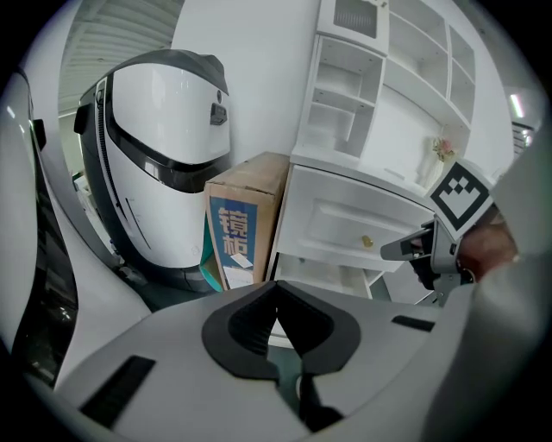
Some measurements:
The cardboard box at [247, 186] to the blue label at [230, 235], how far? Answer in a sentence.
In the real scene, the cardboard box at [247, 186] and the blue label at [230, 235] are separated by 13.2 cm, point to point.
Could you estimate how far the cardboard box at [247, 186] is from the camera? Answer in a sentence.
The camera is separated from the cardboard box at [247, 186] by 24.8 cm.
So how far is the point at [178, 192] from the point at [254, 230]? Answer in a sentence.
The actual distance between the point at [178, 192] and the point at [254, 230] is close to 28.3 cm.
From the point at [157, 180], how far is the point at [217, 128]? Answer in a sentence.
The segment joining the point at [157, 180] and the point at [217, 128] has a length of 33.4 cm.
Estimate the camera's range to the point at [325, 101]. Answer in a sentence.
The estimated depth of the point at [325, 101] from the camera is 49.2 cm.
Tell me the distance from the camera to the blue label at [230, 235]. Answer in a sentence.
The image puts the blue label at [230, 235] at a depth of 30.8 cm.
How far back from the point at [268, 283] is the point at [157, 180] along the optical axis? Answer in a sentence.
Depth-wise, the point at [157, 180] exceeds the point at [268, 283] by 19.6 cm.
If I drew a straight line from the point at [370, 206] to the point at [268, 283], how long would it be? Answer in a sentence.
Between the point at [370, 206] and the point at [268, 283], the distance is 24.0 cm.
